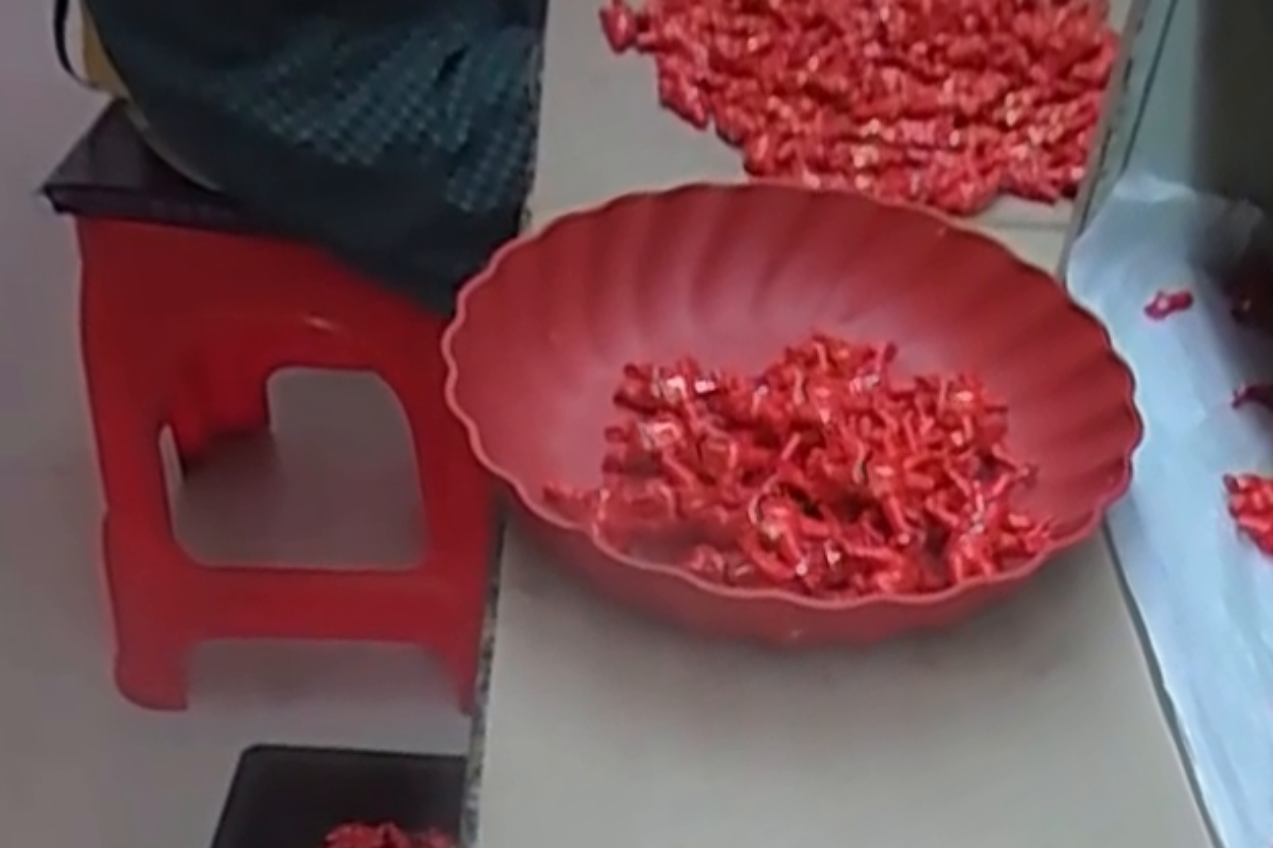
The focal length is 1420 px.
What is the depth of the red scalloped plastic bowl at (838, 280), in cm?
52.6
